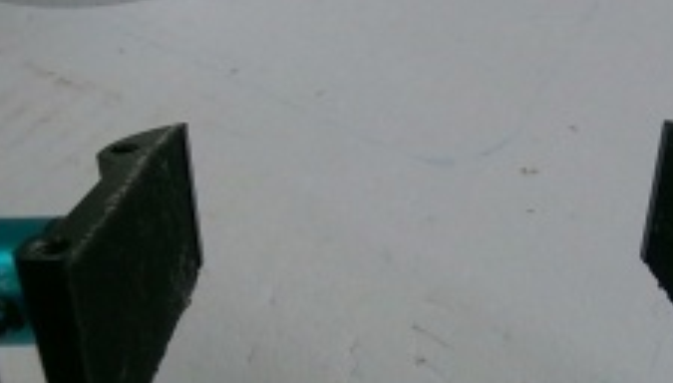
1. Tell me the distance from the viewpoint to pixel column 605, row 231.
Roughly 21.2 centimetres from the viewpoint.
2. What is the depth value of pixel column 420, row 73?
Roughly 27.1 centimetres from the viewpoint.
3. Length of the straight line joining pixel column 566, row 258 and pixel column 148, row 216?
About 15.0 centimetres.
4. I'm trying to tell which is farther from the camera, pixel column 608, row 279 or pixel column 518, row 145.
Pixel column 518, row 145 lies farther out.
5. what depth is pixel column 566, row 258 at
About 20.4 centimetres.
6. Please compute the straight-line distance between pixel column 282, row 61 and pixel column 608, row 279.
Around 15.4 centimetres, point to point.
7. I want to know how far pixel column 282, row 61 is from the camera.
Its depth is about 27.3 centimetres.
